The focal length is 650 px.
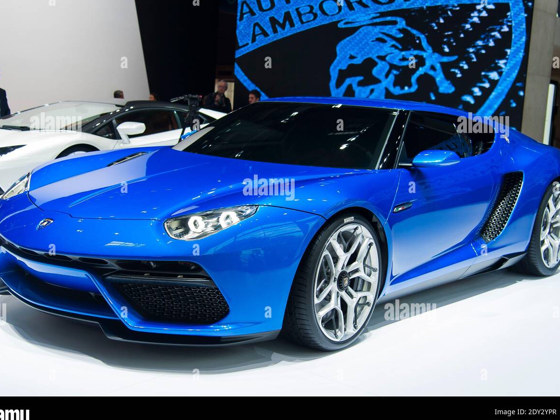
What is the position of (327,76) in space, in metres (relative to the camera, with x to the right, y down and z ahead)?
(0.81, -2.31, 11.17)

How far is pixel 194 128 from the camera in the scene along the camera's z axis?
22.4 ft

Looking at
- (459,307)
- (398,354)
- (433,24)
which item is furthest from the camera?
(433,24)

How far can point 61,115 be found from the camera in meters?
6.72

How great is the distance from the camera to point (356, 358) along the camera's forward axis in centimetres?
297

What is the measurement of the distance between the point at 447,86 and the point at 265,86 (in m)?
3.67

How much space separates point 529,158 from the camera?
13.9ft

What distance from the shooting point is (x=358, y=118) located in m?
3.50

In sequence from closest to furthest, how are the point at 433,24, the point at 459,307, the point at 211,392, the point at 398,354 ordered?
the point at 211,392, the point at 398,354, the point at 459,307, the point at 433,24

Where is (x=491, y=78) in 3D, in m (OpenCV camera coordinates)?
(2.98, -1.86, 9.20)

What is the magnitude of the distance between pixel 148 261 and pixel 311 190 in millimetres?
770

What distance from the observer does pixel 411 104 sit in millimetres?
3778

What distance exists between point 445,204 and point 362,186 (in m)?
0.67

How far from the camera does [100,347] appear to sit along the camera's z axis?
9.29ft

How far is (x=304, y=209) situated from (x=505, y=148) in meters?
1.95

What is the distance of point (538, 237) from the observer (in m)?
4.44

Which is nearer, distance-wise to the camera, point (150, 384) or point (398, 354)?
point (150, 384)

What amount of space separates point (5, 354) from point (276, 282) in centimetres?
119

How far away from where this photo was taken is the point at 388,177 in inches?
125

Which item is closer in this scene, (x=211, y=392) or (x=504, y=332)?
(x=211, y=392)

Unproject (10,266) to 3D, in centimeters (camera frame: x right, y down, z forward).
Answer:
(-122, 25, 291)

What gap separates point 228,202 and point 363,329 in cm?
100

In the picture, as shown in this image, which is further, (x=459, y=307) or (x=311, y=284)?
(x=459, y=307)
